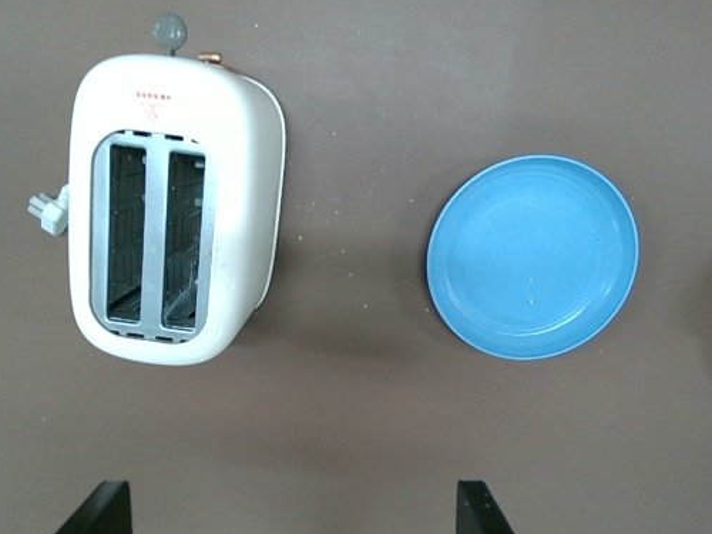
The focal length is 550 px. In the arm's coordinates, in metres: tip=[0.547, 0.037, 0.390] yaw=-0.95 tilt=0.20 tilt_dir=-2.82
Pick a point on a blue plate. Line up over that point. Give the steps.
Blue plate: at (533, 252)
Spot straight below the gripper: (343, 234)
Offset right in the picture ≈ 0.185 m
Offset up in the picture ≈ -0.019 m
Picture right, in the arm's axes = (cos(yaw), sin(yaw)) = (cos(-0.95), sin(-0.95)) = (0.582, -0.813)
Picture up, in the arm's axes = (-sin(yaw), cos(yaw)) = (0.813, 0.582)
Move = offset right × picture right + offset up × picture up = 0.185 × (0.582, -0.813) + (-0.019) × (0.813, 0.582) = (0.092, -0.161) m
New position = tip + move = (0.547, 0.037) + (0.092, -0.161) = (0.639, -0.124) m
Distance to move = √(0.092² + (-0.161)²) = 0.185 m
Already lined up (within 0.02 m)? 0.185 ≥ 0.02, so no
